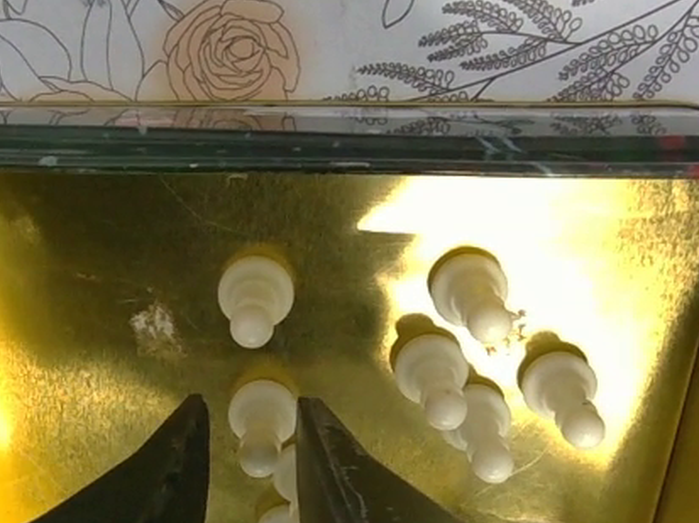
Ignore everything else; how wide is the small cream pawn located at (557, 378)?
1.3 cm
